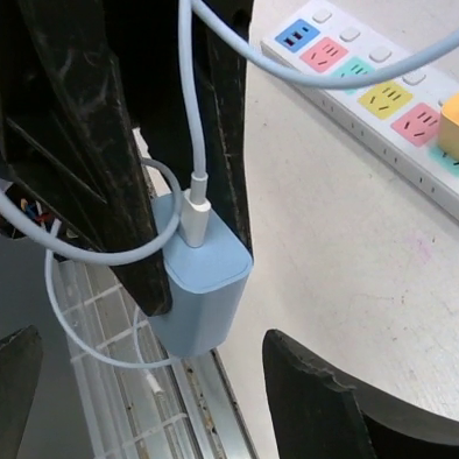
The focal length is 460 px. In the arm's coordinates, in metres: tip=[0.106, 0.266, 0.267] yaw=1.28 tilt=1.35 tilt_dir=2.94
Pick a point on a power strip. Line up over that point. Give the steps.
Power strip: at (392, 117)
Going straight down, the gripper lands at: (170, 351)
Offset right in the picture: about 0.129 m
Offset up in the picture: about 0.253 m
Picture right, in the arm's axes = (cos(yaw), sin(yaw)) = (cos(1.28), sin(1.28)) = (0.287, 0.958)
Picture up, in the arm's axes = (-sin(yaw), cos(yaw)) = (-0.958, 0.287)
Move = offset right * picture right + offset up * picture up = 0.129 * (0.287, 0.958) + 0.253 * (-0.958, 0.287) = (-0.205, 0.196) m
New position = tip + move = (0.106, 0.266) + (-0.205, 0.196) = (-0.099, 0.462) m
Distance to move = sqrt((-0.205)^2 + 0.196^2) = 0.284 m
Lined up to begin with (within 0.02 m)? 0.284 >= 0.02, so no
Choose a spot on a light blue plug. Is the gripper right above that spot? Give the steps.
Light blue plug: at (207, 274)
Going straight down, the gripper lands at: (170, 351)
Offset right in the picture: about 0.023 m
Offset up in the picture: about 0.014 m
Picture right, in the arm's axes = (cos(yaw), sin(yaw)) = (cos(1.28), sin(1.28)) = (0.287, 0.958)
Picture up, in the arm's axes = (-sin(yaw), cos(yaw)) = (-0.958, 0.287)
Move = offset right * picture right + offset up * picture up = 0.023 * (0.287, 0.958) + 0.014 * (-0.958, 0.287) = (-0.007, 0.026) m
New position = tip + move = (0.106, 0.266) + (-0.007, 0.026) = (0.099, 0.292) m
Distance to move = sqrt((-0.007)^2 + 0.026^2) = 0.027 m
Lined up (within 0.02 m)? 0.027 >= 0.02, so no
